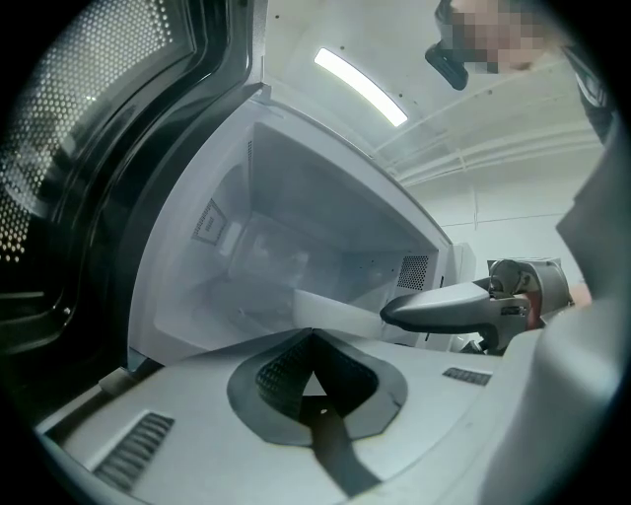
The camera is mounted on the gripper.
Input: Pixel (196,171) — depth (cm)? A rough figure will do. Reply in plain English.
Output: Maybe 7cm.
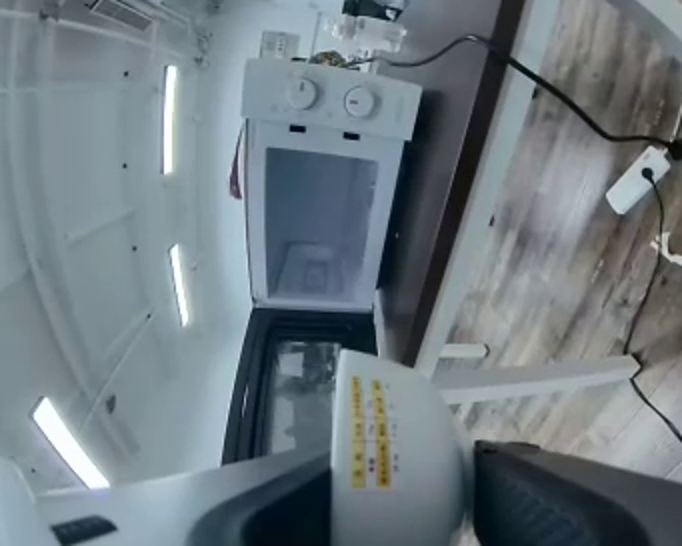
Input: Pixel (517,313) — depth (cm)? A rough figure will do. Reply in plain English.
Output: Maybe 120cm.
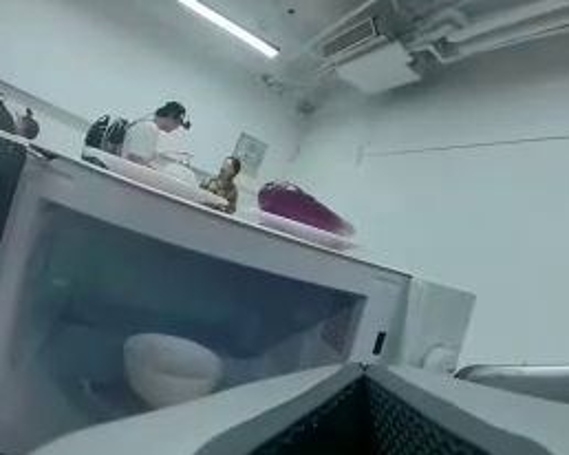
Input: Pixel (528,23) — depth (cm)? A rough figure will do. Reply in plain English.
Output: Maybe 156cm.
